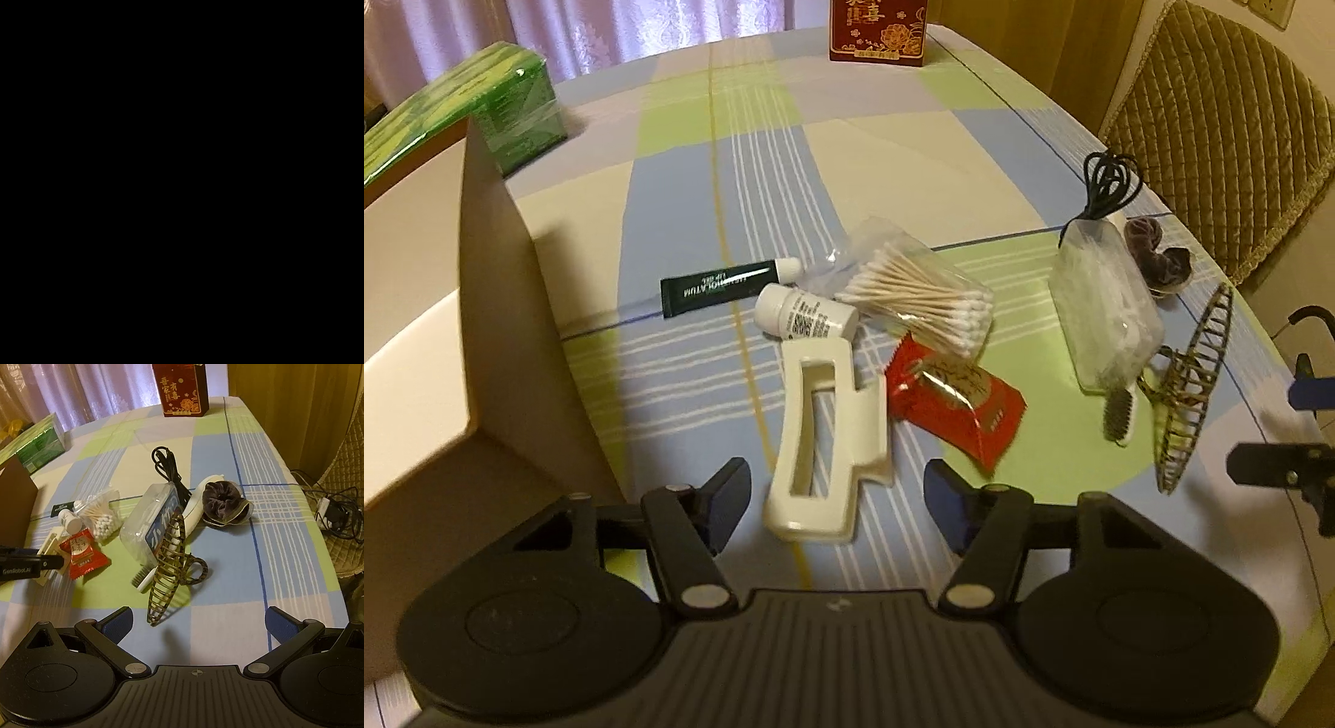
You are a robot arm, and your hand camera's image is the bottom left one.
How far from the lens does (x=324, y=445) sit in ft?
2.122

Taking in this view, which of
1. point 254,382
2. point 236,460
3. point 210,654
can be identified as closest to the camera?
point 210,654

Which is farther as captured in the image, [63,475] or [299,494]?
[63,475]

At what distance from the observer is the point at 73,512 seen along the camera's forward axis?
1.043ft

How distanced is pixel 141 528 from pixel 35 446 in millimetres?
505

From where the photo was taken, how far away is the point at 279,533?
237mm

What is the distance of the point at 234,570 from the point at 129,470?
0.889ft

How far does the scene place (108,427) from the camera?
0.527 metres

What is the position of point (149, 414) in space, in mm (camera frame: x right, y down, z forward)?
(-100, -387, 524)

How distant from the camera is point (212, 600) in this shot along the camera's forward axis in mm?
206

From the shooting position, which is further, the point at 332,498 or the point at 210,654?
the point at 332,498

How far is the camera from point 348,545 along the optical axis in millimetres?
543

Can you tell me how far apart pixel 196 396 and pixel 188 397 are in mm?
18

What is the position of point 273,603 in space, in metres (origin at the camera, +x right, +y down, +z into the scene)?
(0.092, 0.058, 0.192)

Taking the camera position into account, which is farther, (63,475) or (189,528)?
(63,475)

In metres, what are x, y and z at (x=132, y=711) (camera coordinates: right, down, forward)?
(-0.013, 0.040, 0.038)

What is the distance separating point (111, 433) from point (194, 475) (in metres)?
0.340

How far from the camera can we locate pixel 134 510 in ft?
0.714

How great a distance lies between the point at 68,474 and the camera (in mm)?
412

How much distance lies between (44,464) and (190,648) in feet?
2.012

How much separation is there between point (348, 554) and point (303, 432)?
1.590 ft

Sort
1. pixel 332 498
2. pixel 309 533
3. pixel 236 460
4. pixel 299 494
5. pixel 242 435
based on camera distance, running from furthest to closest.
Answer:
pixel 332 498
pixel 242 435
pixel 236 460
pixel 299 494
pixel 309 533

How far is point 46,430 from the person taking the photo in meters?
0.419
